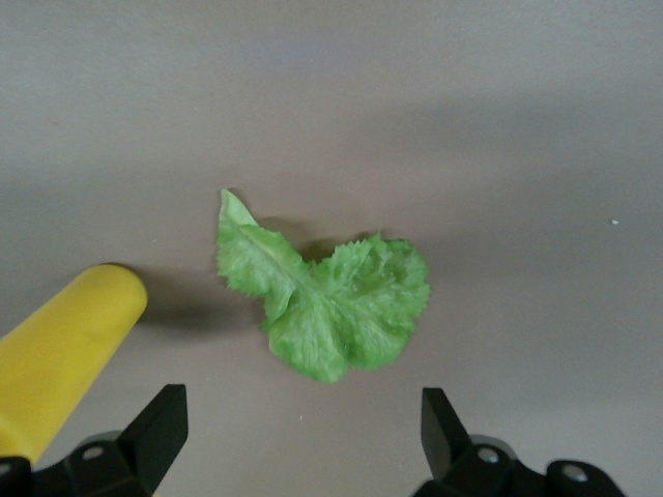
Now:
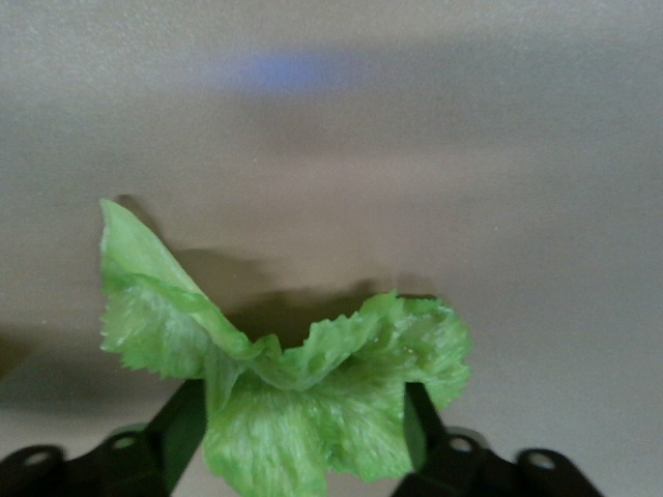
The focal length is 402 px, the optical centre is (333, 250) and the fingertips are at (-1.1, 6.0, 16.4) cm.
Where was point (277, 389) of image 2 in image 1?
[315, 300]
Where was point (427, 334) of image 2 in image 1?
[400, 262]
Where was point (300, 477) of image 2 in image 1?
[331, 356]
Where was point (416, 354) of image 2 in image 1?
[395, 275]
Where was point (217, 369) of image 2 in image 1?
[279, 288]
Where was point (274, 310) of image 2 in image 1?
[311, 251]
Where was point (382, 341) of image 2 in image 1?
[375, 268]
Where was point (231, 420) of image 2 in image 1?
[288, 320]
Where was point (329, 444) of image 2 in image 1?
[346, 343]
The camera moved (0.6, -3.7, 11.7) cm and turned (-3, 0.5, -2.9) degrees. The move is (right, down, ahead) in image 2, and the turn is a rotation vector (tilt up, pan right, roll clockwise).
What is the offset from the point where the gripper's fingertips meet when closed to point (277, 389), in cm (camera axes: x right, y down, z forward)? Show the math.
Same point in image 1: (315, 300)
Lens distortion: small
Corrected for the turn = (315, 300) rotated by (3, -0.5, 2.9) degrees = (310, 278)
Disparity in y = 278 − 389 = -111 px
Pixels from centre = 278 − 250 = 28 px
Depth = (focal length × move down − pixels from centre × move ahead) ÷ disparity = (402 × (-3.7) − 28 × 11.7) ÷ (-111) = (-1487.4 − 327.6) ÷ (-111) = -1815 ÷ (-111) = 16.4 cm
Right of the camera = (x − centre x) × depth ÷ focal length = (277 − 333) × 16.4 ÷ 402 = -2.3 cm
Down from the camera = (y − centre y) × depth ÷ focal length = (389 − 250) × 16.4 ÷ 402 = 5.7 cm
Offset = (right, down, depth) − fingertips = (-2.3, 5.7, 16.4) − (-1.1, 6.0, 16.4) = (-1.2, -0.3, 0.0) cm
Is that point where the fingertips would close? yes
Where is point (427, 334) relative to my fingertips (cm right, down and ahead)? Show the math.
Same point in image 1: (400, 262)
Lens distortion: small
Corrected for the turn = (400, 262) rotated by (3, -0.5, 2.9) degrees = (396, 244)
Disparity in y = 244 − 334 = -90 px
Pixels from centre = 244 − 250 = -6 px
Depth = (focal length × move down − pixels from centre × move ahead) ÷ disparity = (402 × (-3.7) − (-6) × 11.7) ÷ (-90) = (-1487.4 − (-70.2)) ÷ (-90) = -1417.2 ÷ (-90) = 15.7 cm
Right of the camera = (x − centre x) × depth ÷ focal length = (427 − 333) × 15.7 ÷ 402 = 3.7 cm
Down from the camera = (y − centre y) × depth ÷ focal length = (334 − 250) × 15.7 ÷ 402 = 3.3 cm
Offset = (right, down, depth) − fingertips = (3.7, 3.3, 15.7) − (-1.1, 6.0, 16.4) = (4.8, -2.7, -0.7) cm
Is that point where the fingertips would close? no
